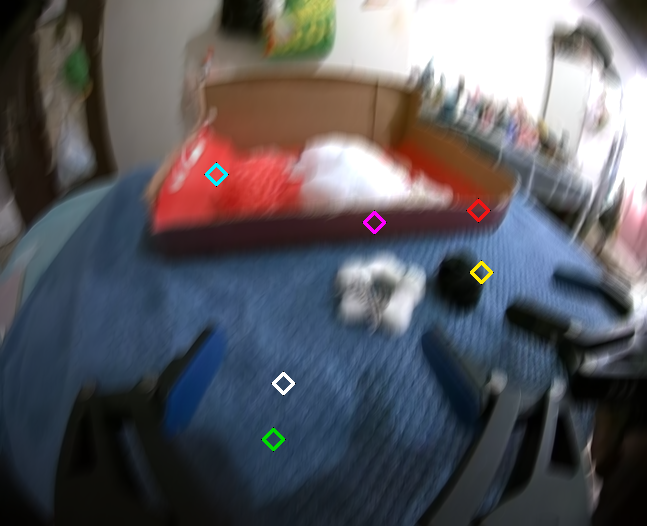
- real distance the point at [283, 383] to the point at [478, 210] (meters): 0.229
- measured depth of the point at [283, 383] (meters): 0.120
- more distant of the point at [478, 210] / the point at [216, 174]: point at [216, 174]
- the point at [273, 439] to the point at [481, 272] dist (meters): 0.210
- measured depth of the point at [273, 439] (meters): 0.095
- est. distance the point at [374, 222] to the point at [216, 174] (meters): 0.202
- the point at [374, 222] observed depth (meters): 0.194
